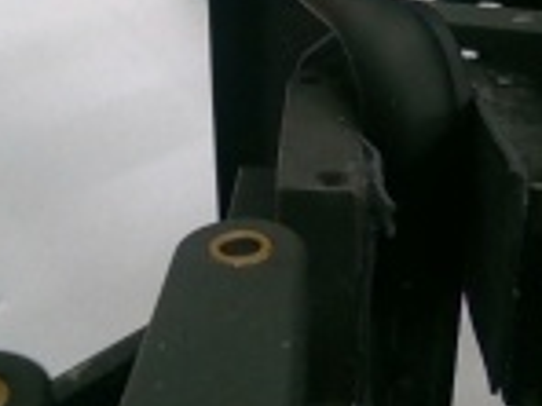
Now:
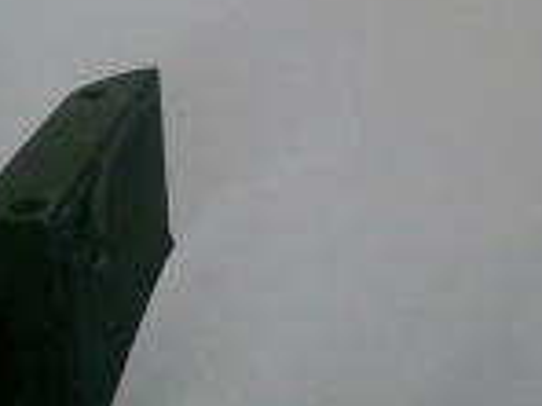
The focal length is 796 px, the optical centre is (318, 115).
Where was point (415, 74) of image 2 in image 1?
out of view
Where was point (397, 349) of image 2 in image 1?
out of view
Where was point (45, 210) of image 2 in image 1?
on the gripper
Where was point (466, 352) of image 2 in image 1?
out of view
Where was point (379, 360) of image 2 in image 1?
out of view
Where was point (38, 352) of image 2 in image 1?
on the gripper
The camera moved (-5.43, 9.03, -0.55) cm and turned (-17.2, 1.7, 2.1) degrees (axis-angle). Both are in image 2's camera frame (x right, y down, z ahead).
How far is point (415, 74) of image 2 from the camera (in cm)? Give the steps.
Match in image 1: out of view, so can't triangulate
Depth by eye ≈ 21.8 cm
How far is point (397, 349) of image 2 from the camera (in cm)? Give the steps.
Match in image 1: out of view, so can't triangulate
Depth by eye ≈ 17.5 cm
